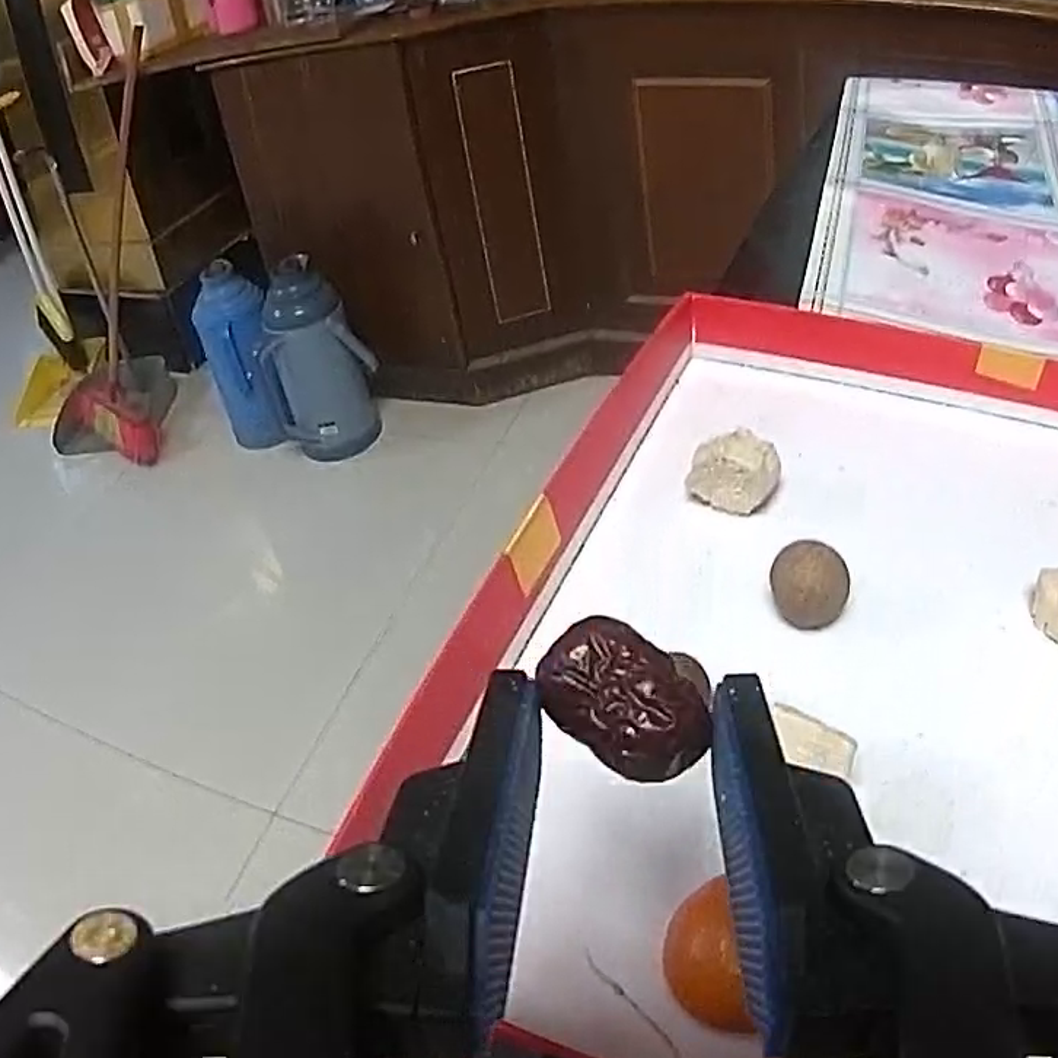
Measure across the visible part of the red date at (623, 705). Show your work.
True size: about 1.8 cm
Endpoints: (596, 758), (655, 646)
Size in the image = sqrt((655 - 596)^2 + (758 - 646)^2) = 127 px
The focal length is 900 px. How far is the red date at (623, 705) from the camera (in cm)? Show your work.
Distance = focal length * true size / size in the image = 900 * 1.8 / 127 = 12.8 cm
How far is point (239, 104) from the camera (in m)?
1.401
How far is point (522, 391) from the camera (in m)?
1.725
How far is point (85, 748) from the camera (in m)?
1.142
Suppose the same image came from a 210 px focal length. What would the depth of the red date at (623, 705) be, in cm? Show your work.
Distance = focal length * true size / size in the image = 210 * 1.8 / 127 = 3.0 cm
